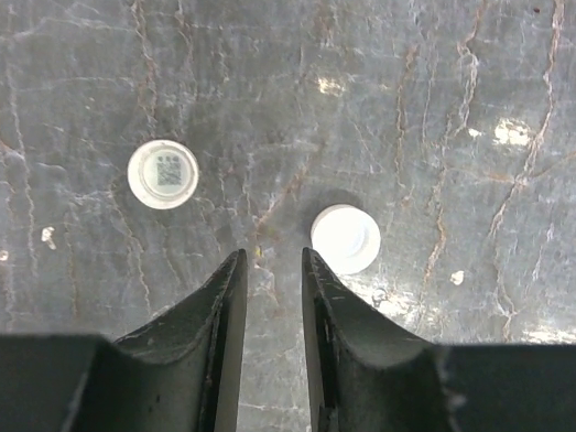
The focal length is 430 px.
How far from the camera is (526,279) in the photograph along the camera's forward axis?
22.3 cm

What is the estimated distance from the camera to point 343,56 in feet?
0.641

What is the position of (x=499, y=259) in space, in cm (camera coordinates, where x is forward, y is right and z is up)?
(22.0, 10.7, -2.2)

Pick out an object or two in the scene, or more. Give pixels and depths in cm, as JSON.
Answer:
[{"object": "table", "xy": [448, 69], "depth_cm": 19.9}]

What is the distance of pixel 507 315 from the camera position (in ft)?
0.745

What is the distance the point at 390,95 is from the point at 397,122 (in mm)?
13

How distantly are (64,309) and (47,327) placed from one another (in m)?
0.013

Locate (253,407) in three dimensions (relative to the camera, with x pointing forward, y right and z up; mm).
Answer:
(229, -18, -101)

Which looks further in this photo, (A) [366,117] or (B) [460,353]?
(A) [366,117]

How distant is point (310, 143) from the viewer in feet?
0.665

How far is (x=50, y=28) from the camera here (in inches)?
7.29

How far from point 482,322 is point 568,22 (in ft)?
0.494

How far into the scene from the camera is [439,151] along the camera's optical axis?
0.679ft

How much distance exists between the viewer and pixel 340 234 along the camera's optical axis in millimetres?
208

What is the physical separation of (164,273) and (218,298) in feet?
0.373

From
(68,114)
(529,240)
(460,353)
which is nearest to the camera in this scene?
(460,353)

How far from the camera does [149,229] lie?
206mm
